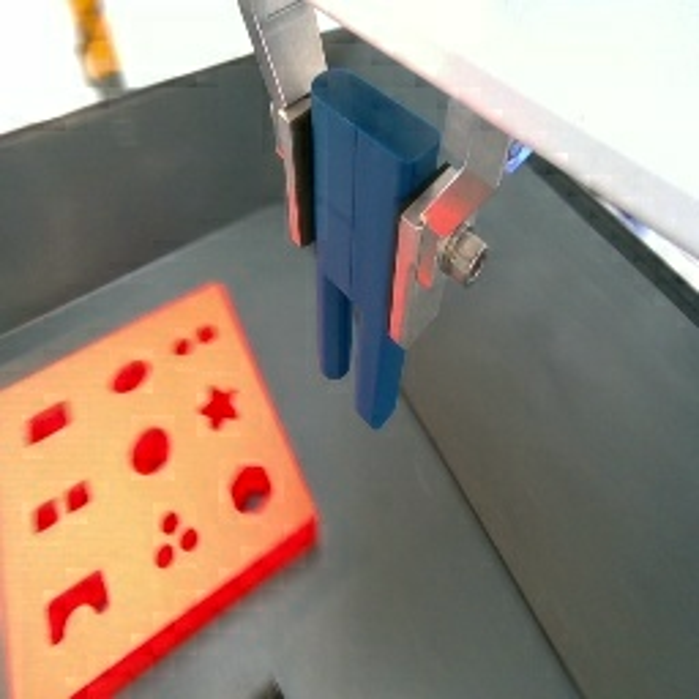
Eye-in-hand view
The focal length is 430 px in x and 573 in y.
Check which of the point at (129,484) and the point at (214,233) is farther from the camera.
the point at (214,233)
Check which of the point at (544,501) and the point at (113,634) is farther from the camera.
the point at (544,501)
Along the viewing direction, how far away is the point at (596,552) (centimetres)? A rough figure will do. Write numbers in words.
thirty-four centimetres
